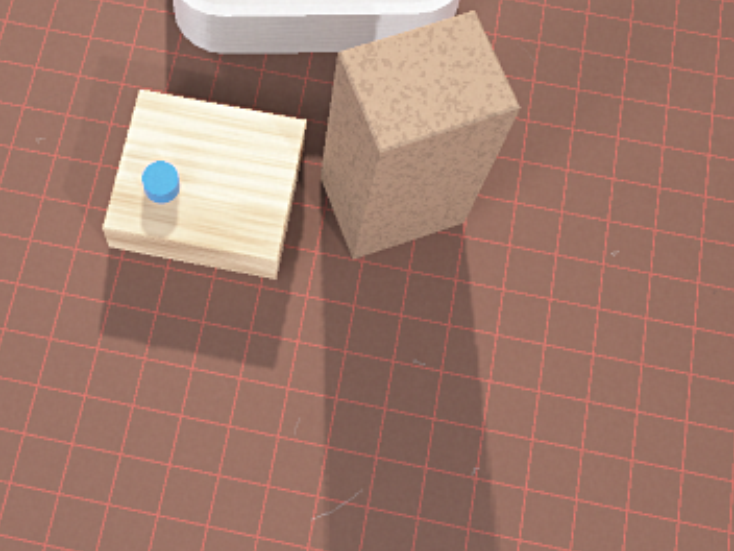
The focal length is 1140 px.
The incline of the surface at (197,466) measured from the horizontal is 0°.
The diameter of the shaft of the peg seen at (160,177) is 1.3 centimetres.
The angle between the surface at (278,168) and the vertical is 90°.
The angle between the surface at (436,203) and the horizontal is 90°.
